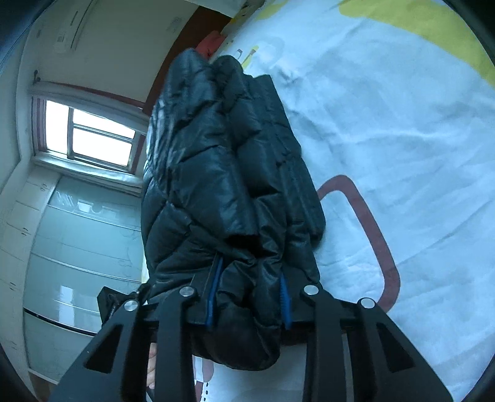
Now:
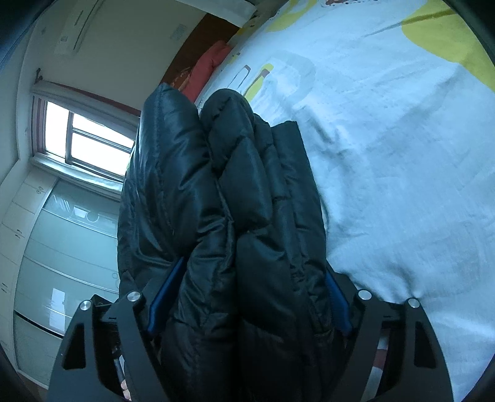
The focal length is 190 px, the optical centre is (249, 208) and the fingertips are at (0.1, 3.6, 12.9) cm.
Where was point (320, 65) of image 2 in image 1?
[288, 41]
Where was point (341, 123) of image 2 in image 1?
[296, 68]
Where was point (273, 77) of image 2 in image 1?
[258, 53]
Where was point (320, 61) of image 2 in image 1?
[288, 39]
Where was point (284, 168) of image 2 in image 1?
[268, 111]
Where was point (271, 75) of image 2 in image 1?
[256, 53]
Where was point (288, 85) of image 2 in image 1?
[267, 56]
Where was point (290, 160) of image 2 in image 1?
[269, 102]
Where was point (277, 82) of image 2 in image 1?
[260, 56]
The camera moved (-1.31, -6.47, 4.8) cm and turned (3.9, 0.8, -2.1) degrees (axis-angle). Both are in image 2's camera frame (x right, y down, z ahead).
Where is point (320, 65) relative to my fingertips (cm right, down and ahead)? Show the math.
Same point in image 1: (288, 41)
Lens distortion: large, but it mostly cancels out here
With the camera's turn undone = (288, 41) rotated by (-3.9, -0.8, 2.1) degrees = (289, 64)
Shift in x = 289 − 320 = -31 px
Pixels from centre = 289 − 249 = 40 px
Depth = (focal length × move right − pixels from centre × move ahead) / shift = (190 × (-1.31) − 40 × 4.8) / (-31) = (-248.9 − 192) / (-31) = -440.9 / (-31) = 14.2 cm
Right of the camera ≈ 7.2 cm
Down from the camera ≈ -14.5 cm
From the fingertips = (right, down, depth) − fingertips = (7.2, -14.5, 14.2) − (0.1, 3.6, 12.9) = (7.1, -18.1, 1.3) cm
Is that point where the fingertips would close? no
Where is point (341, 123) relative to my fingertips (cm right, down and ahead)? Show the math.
Same point in image 1: (296, 68)
Lens distortion: large, but it mostly cancels out here
With the camera's turn undone = (296, 68) rotated by (-3.9, -0.8, 2.1) degrees = (296, 89)
Shift in x = 296 − 341 = -45 px
Pixels from centre = 296 − 249 = 47 px
Depth = (focal length × move right − pixels from centre × move ahead) / shift = (190 × (-1.31) − 47 × 4.8) / (-45) = (-248.9 − 225.6) / (-45) = -474.5 / (-45) = 10.5 cm
Right of the camera ≈ 6.0 cm
Down from the camera ≈ -5.5 cm
From the fingertips = (right, down, depth) − fingertips = (6.0, -5.5, 10.5) − (0.1, 3.6, 12.9) = (5.9, -9.1, -2.4) cm
Is that point where the fingertips would close? no
